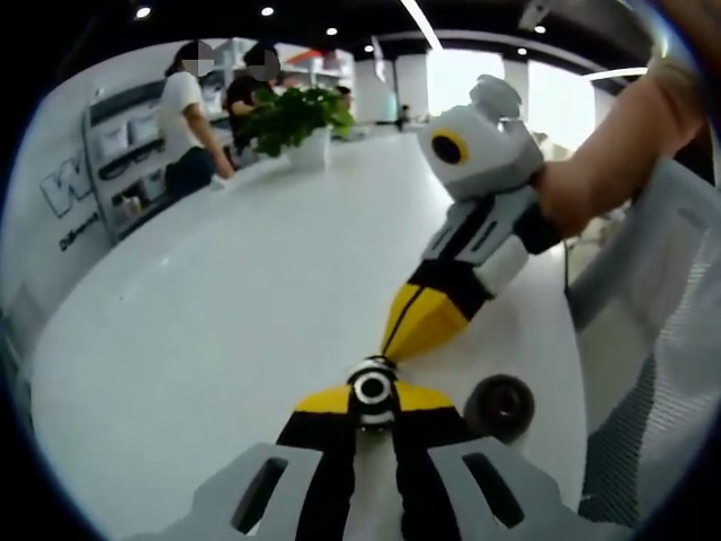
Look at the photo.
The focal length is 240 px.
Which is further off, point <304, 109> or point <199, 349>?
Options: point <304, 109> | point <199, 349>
point <304, 109>
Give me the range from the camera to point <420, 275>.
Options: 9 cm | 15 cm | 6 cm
15 cm
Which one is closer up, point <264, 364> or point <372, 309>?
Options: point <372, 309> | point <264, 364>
point <264, 364>
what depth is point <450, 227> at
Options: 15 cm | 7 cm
15 cm
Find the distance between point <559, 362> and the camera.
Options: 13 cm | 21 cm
13 cm
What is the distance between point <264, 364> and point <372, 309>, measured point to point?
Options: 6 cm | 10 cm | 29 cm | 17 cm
10 cm
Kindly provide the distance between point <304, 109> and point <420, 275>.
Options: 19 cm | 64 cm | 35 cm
64 cm
